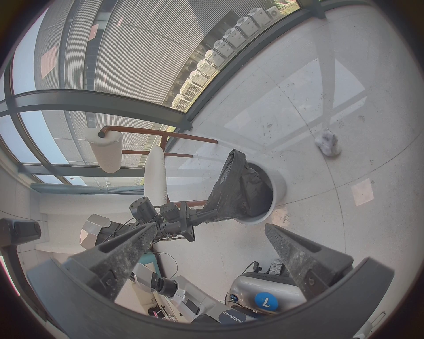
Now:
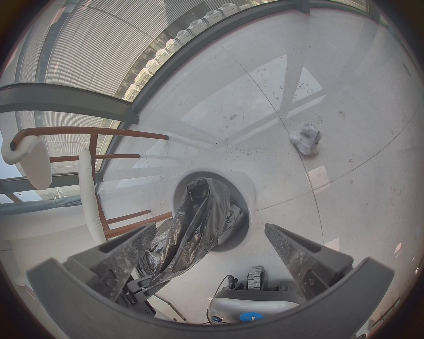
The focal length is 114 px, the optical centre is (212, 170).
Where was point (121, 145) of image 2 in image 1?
[176, 146]
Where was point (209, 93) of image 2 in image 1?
[250, 106]
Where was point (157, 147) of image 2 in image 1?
[207, 149]
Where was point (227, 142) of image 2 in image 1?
[264, 145]
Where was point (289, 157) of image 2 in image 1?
[314, 158]
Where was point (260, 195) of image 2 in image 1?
[290, 190]
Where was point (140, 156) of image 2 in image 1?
[192, 156]
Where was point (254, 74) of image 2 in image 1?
[285, 89]
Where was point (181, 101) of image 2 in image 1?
[228, 113]
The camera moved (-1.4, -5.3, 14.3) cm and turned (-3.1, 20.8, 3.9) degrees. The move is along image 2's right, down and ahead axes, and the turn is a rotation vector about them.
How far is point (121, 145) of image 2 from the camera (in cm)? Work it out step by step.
In image 1: (176, 146)
Lens distortion: too large to triangulate
Depth: about 94.8 cm
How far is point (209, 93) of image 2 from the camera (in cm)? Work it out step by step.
In image 1: (250, 106)
Lens distortion: too large to triangulate
Depth: about 49.4 cm
